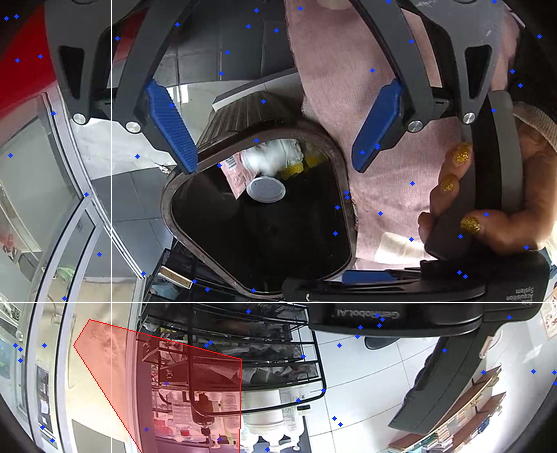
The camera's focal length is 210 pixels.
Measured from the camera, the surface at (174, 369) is 43.7 centimetres away.
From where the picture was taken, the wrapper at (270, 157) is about 44.1 centimetres away.
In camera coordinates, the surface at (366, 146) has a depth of 9.5 centimetres.
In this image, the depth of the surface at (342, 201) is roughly 24.4 centimetres.
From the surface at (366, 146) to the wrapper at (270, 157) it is 36.7 centimetres.
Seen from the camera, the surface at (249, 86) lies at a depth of 40.9 centimetres.
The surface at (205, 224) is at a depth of 30.5 centimetres.
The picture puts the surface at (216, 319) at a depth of 56.8 centimetres.
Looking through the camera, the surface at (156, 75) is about 54.1 centimetres away.
